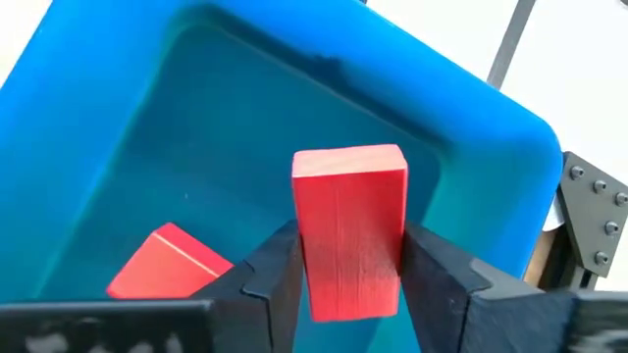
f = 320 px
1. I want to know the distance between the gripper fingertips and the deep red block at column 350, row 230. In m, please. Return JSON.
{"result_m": 0.019}
